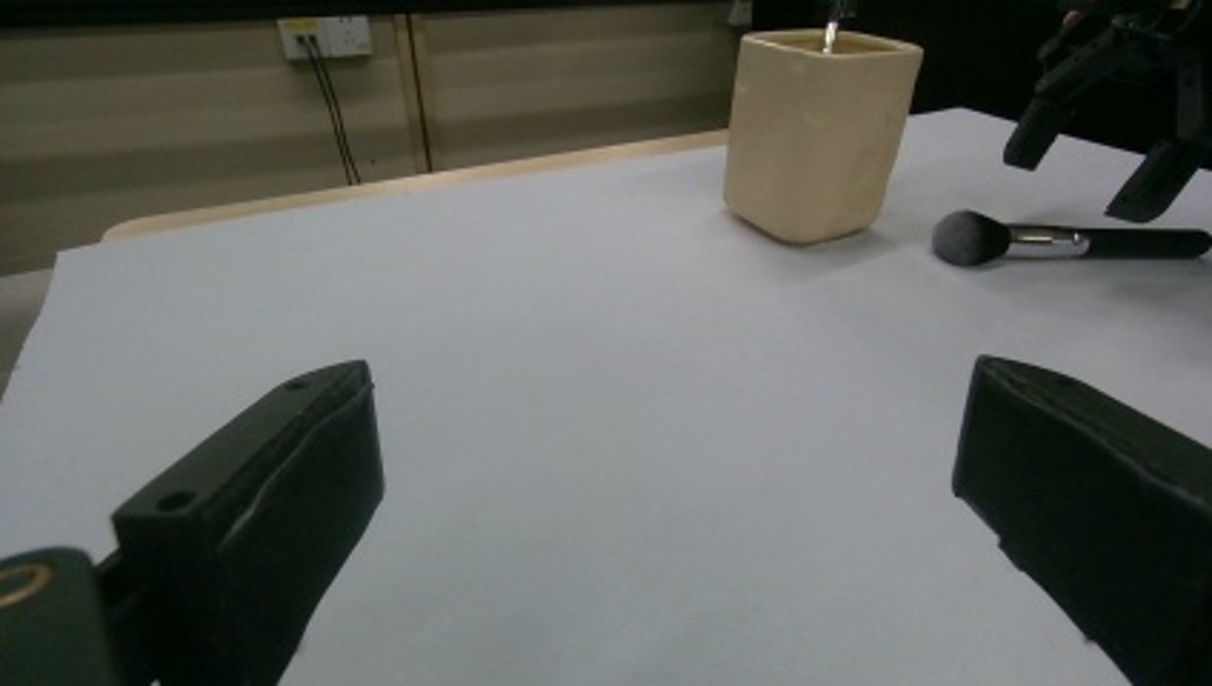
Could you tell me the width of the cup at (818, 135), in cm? 9.7cm
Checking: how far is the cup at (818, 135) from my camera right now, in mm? 331mm
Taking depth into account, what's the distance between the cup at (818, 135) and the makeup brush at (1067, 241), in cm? 16.5cm
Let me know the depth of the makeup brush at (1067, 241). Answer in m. 0.358m
